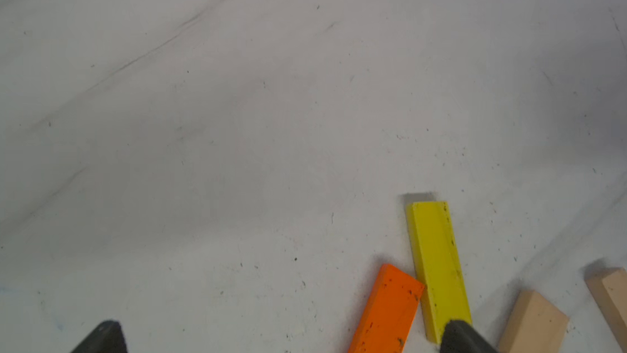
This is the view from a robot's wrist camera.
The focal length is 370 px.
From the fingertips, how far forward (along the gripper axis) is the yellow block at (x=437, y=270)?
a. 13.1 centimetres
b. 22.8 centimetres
a
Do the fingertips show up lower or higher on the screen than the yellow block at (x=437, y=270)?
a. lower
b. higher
a
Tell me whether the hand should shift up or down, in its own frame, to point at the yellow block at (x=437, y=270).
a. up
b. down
b
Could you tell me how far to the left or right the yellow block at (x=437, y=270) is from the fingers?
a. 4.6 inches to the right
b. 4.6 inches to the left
a
